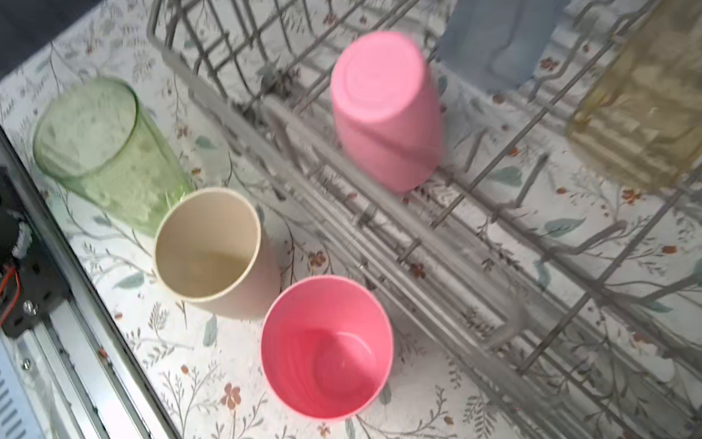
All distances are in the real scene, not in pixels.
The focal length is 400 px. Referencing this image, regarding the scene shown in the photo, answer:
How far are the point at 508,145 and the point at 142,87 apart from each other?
41.0 centimetres

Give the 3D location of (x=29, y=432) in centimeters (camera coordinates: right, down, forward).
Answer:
(-28.6, 17.6, 31.6)

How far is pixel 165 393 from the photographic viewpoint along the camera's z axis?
0.32 m

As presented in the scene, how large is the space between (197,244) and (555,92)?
0.35 metres

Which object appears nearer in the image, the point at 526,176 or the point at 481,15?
the point at 481,15

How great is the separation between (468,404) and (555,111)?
260 millimetres

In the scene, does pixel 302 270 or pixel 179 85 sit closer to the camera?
pixel 302 270

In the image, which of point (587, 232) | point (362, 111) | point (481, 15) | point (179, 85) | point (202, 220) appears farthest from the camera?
point (179, 85)

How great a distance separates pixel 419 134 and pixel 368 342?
0.15 m

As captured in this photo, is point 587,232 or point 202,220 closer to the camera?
point 202,220

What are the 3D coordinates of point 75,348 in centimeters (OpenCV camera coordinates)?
(-26.1, 11.4, 34.6)

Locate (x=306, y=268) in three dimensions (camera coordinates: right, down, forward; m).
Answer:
(-0.042, 0.042, 0.359)

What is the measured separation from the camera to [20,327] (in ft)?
1.15

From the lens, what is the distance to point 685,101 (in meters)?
0.26

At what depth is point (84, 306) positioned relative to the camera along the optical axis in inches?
14.29

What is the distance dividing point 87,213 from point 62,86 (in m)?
0.19

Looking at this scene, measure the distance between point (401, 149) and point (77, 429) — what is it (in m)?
0.35

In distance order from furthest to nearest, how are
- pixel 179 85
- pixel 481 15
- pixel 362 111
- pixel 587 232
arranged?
pixel 179 85
pixel 587 232
pixel 481 15
pixel 362 111

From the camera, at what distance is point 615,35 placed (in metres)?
0.43

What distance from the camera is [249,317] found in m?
0.31

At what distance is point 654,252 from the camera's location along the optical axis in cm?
34.2

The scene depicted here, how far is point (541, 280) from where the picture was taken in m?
0.34

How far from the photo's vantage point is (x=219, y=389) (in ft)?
1.05
